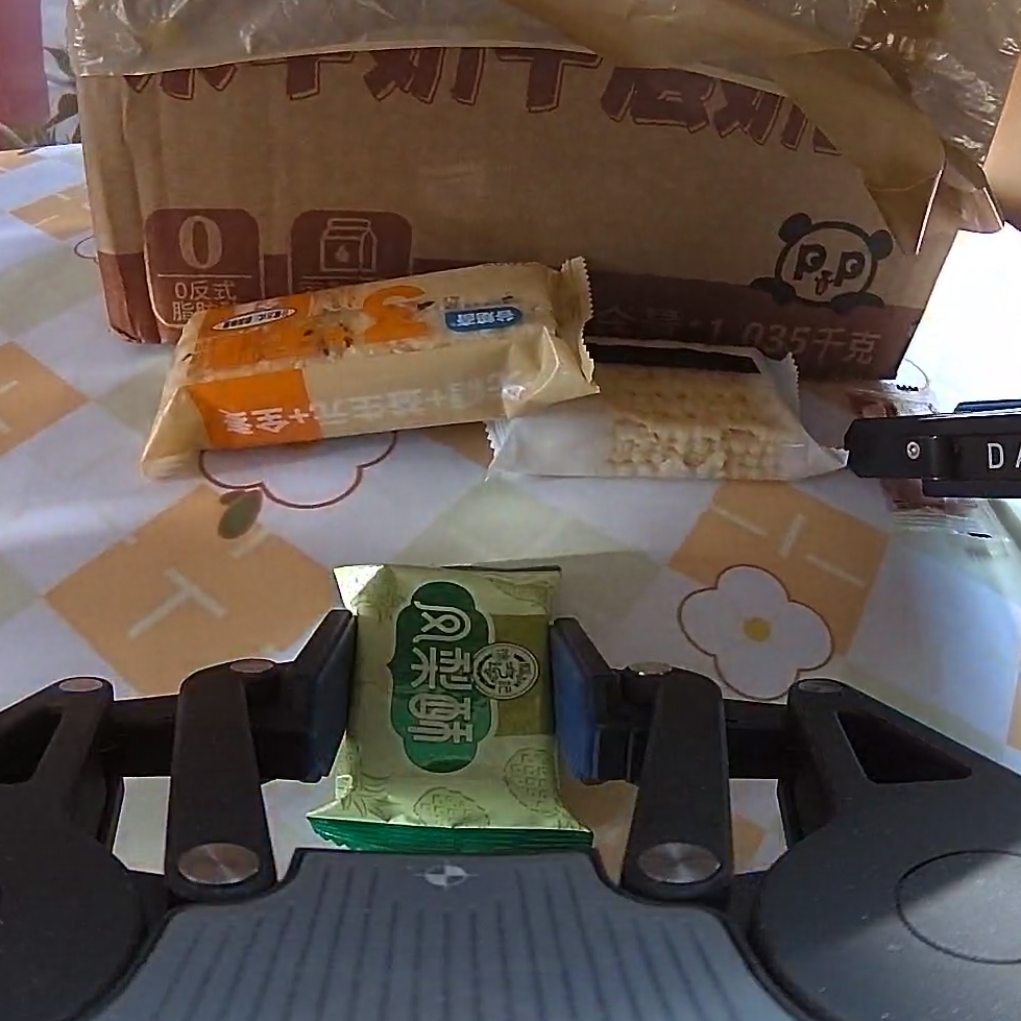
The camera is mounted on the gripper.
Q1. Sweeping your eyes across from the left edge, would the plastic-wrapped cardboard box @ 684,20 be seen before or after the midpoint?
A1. After.

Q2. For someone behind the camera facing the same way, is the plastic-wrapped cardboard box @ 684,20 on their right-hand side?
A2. Yes.

